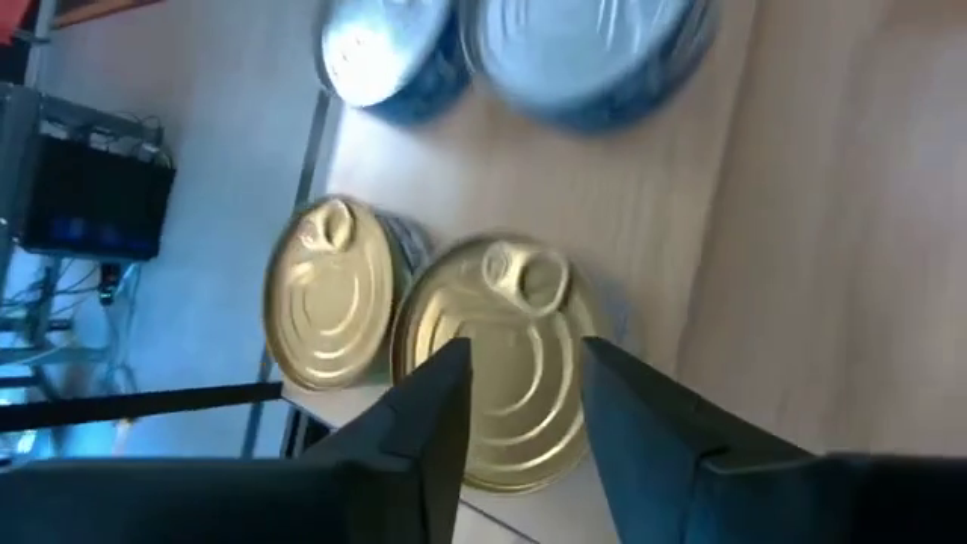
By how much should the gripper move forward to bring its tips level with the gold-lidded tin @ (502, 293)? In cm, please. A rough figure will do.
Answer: 5 cm
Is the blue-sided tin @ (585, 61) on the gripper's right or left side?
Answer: right
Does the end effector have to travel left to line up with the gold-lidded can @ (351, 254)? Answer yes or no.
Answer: yes
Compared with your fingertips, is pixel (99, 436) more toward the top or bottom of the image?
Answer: bottom
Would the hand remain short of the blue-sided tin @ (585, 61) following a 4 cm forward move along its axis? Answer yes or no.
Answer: yes
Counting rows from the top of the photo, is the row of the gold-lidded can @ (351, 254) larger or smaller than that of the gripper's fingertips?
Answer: smaller
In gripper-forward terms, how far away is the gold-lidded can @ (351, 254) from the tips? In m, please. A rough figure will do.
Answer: 0.10 m
